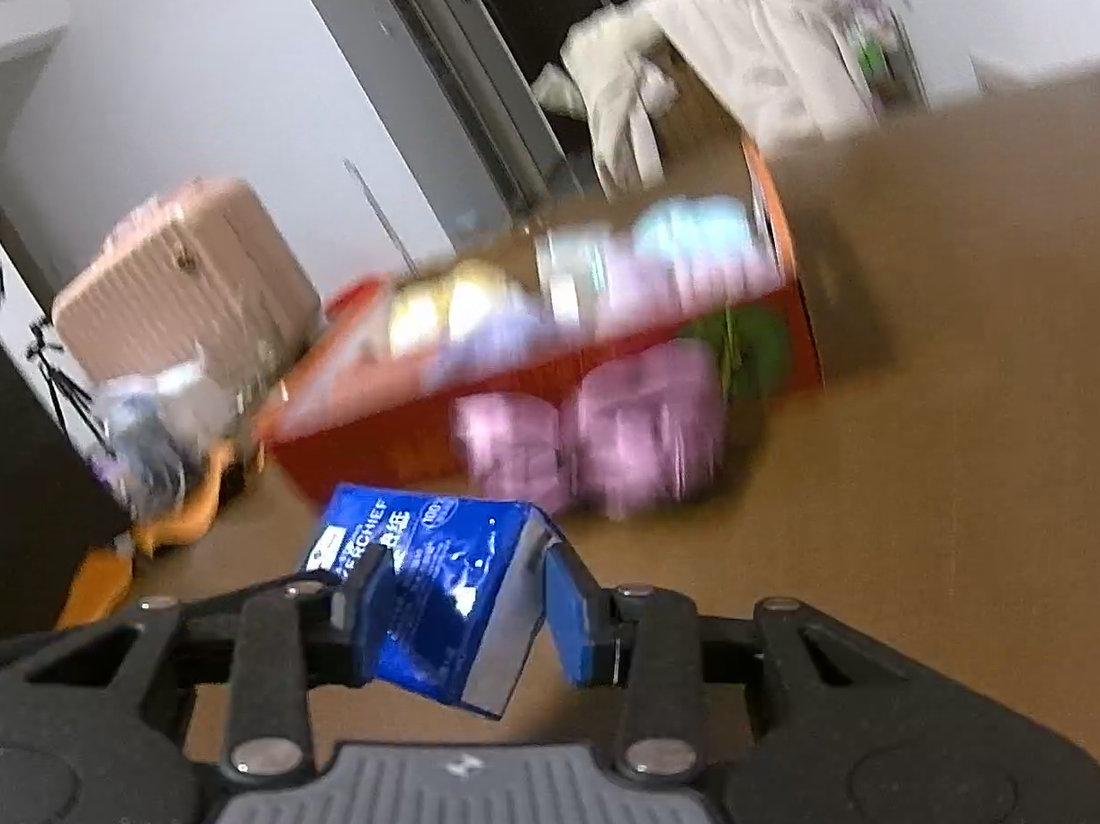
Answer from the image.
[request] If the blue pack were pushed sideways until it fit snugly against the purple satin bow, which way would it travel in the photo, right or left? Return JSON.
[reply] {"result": "right"}
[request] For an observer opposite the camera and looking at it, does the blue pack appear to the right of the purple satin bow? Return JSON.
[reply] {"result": "yes"}
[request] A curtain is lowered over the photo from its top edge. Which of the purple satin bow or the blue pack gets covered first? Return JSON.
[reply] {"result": "the purple satin bow"}
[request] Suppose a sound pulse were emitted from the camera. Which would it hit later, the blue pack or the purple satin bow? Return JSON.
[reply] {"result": "the purple satin bow"}
